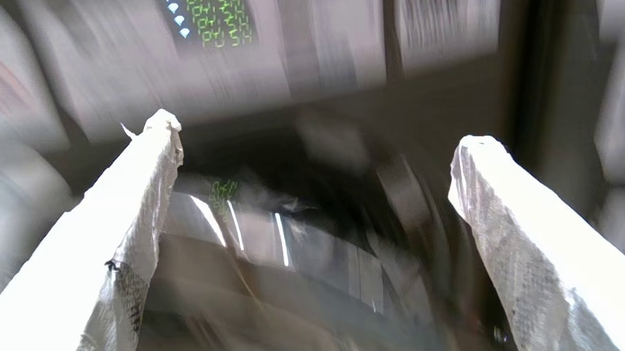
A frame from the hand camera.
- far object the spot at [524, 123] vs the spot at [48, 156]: The spot at [524, 123]
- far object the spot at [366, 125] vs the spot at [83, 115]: The spot at [366, 125]
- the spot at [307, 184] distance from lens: 48.2 cm
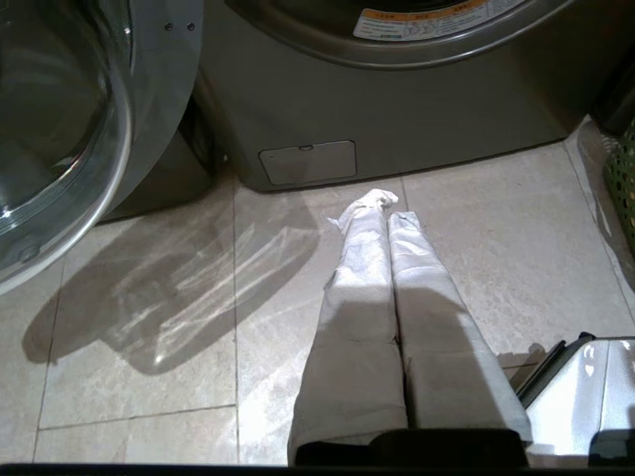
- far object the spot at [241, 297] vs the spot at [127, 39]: The spot at [241, 297]
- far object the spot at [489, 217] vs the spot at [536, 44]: The spot at [489, 217]
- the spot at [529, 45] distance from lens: 57.0 cm
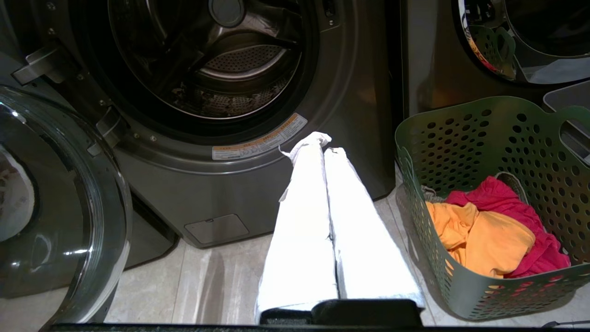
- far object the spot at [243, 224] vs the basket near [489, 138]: The spot at [243, 224]
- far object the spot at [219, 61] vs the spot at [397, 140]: The spot at [219, 61]
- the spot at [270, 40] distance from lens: 102.6 cm
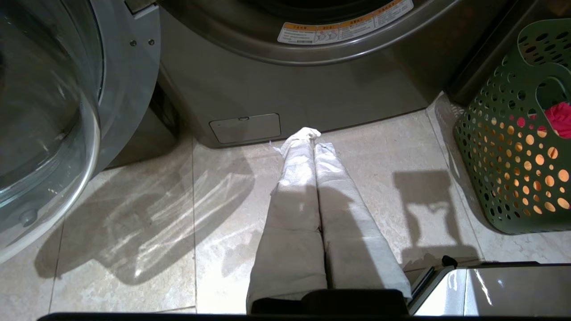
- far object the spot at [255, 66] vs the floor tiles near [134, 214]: The floor tiles near [134, 214]
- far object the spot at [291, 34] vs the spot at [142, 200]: The spot at [142, 200]
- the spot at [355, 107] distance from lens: 70.0 cm
